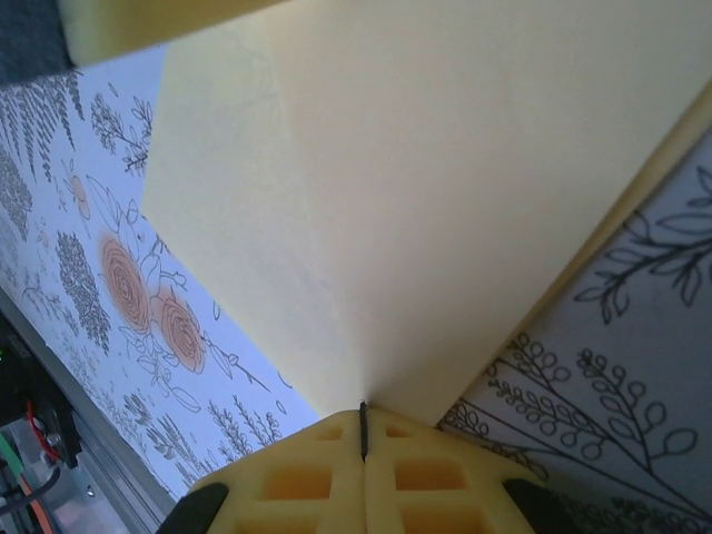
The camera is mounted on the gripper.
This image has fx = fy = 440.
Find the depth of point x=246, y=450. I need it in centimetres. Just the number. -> 14.0
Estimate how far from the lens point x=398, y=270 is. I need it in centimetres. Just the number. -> 7.6
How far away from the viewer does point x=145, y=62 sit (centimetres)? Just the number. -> 11.2
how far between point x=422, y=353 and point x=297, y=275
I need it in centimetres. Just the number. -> 3.3
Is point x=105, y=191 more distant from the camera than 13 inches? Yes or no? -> No.
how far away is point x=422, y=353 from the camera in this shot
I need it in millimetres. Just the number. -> 78
